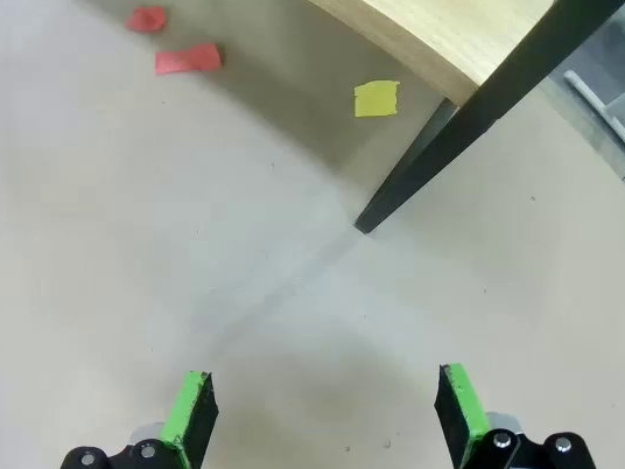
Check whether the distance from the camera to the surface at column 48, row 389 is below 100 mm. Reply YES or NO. NO
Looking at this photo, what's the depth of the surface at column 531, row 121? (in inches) Relative to the camera, the surface at column 531, row 121 sits at a depth of 10.9 in.
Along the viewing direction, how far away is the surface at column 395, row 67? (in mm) Seen from the camera, the surface at column 395, row 67 lies at a depth of 282 mm.
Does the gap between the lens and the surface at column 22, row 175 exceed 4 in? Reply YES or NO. YES
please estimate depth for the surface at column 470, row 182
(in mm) The depth of the surface at column 470, row 182 is 265 mm.
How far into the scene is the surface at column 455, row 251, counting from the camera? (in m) In this image, the depth of the surface at column 455, row 251 is roughly 0.255 m.
